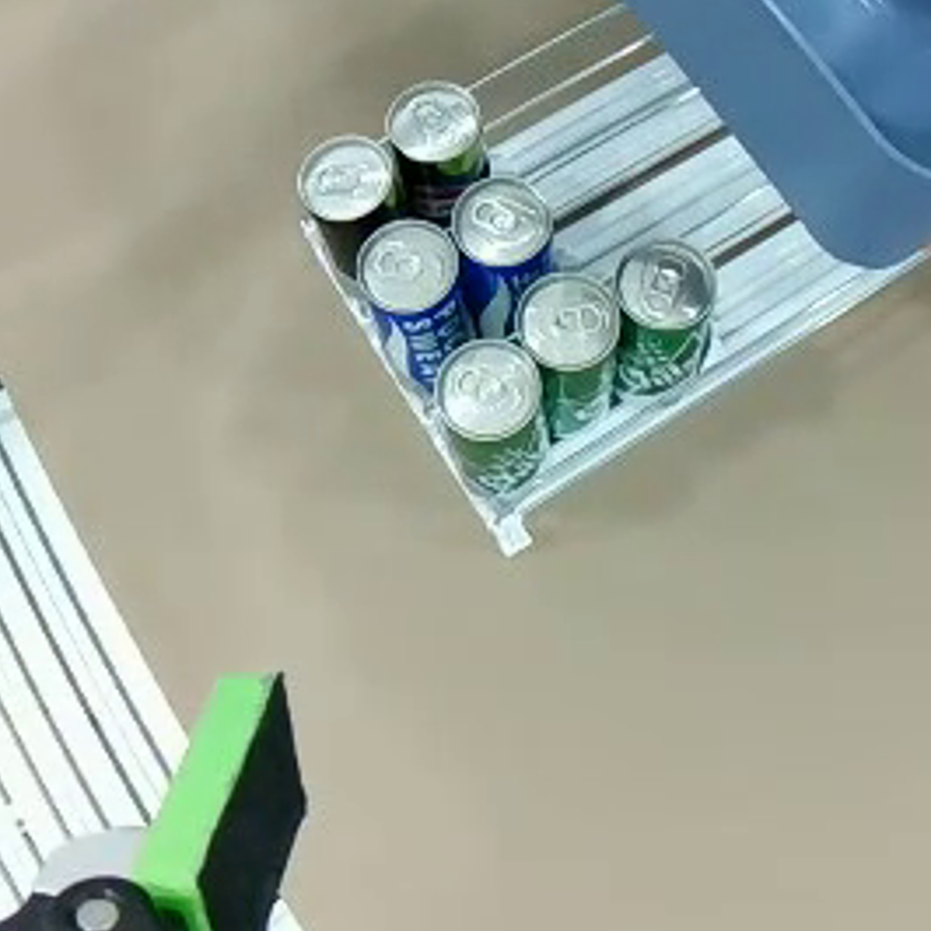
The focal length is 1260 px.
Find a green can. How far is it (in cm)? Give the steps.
Position in the image: (666, 285)
Edges: (621, 320), (712, 320)
Size in the image = 712 - 621 = 91 px
Physical size ≈ 4.5 cm
Depth = focal length * physical size / size in the image = 1260 * 4.5 / 91 = 62.3 cm
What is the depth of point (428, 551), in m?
0.722
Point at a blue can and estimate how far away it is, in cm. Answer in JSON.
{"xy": [411, 267], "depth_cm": 62.8}
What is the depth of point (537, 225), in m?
0.637
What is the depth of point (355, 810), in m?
0.670
